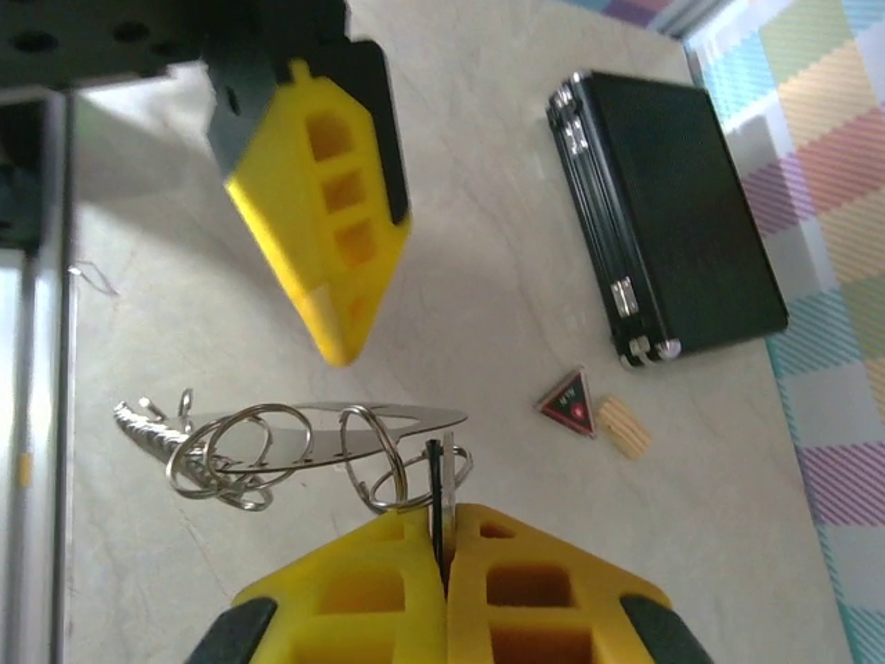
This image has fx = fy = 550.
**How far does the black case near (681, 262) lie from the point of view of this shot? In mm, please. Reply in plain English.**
The black case near (681, 262) sits 519 mm from the camera.

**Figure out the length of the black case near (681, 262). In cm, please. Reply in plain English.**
The physical length of the black case near (681, 262) comes to roughly 29.0 cm.

